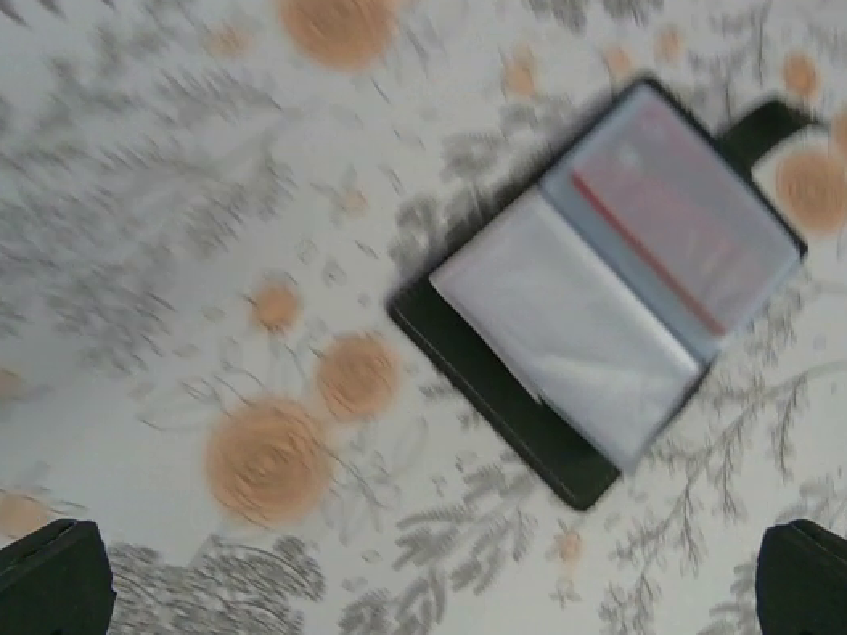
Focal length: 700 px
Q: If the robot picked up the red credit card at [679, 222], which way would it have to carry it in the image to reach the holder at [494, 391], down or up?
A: Down.
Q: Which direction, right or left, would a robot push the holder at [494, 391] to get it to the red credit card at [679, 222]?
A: Right.
